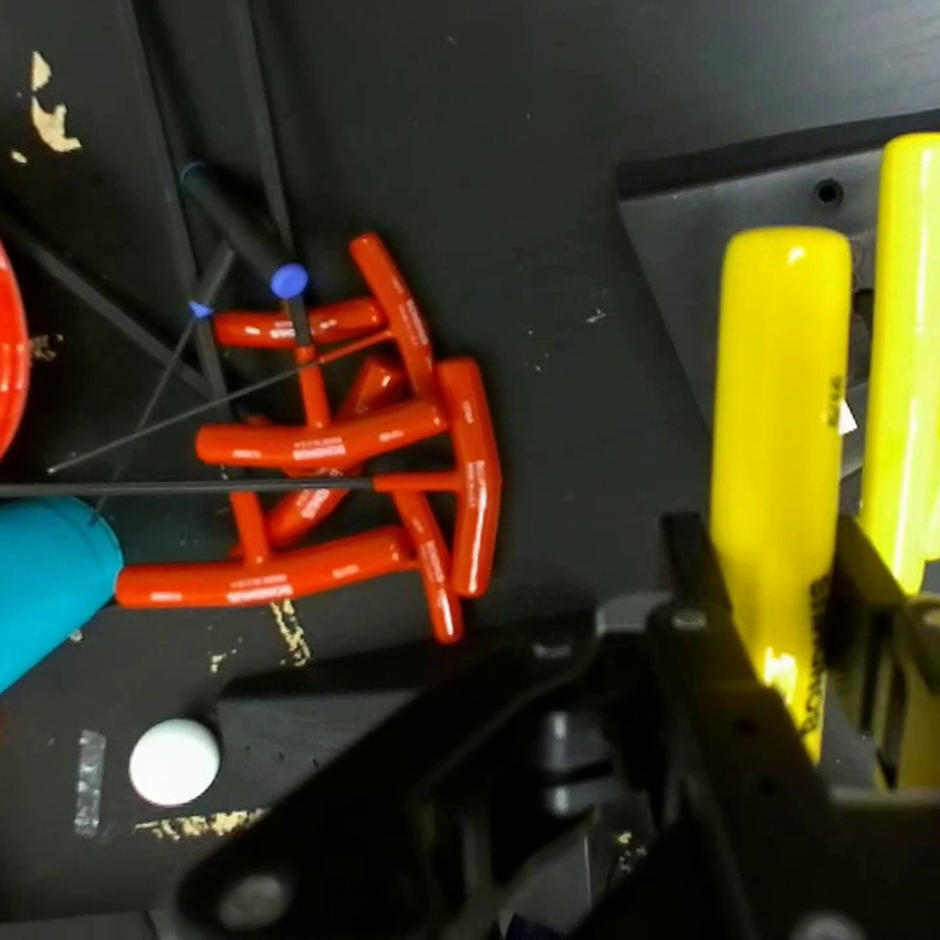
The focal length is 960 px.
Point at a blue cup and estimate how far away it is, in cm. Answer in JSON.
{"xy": [8, 572], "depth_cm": 39.5}
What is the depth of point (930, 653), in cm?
11.9
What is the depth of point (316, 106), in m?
0.378
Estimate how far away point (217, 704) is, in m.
0.459
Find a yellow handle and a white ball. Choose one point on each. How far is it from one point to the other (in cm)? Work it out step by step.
Yellow handle: pixel (786, 289), depth: about 14.1 cm
White ball: pixel (176, 752), depth: about 45.9 cm
Difference in the image plane: about 27.7 cm
Depth difference = 45.9 - 14.1 = 31.8 cm
Distance = sqrt(difference in the image plane^2 + depth difference^2) = sqrt(27.7^2 + 31.8^2) = 42.2 cm
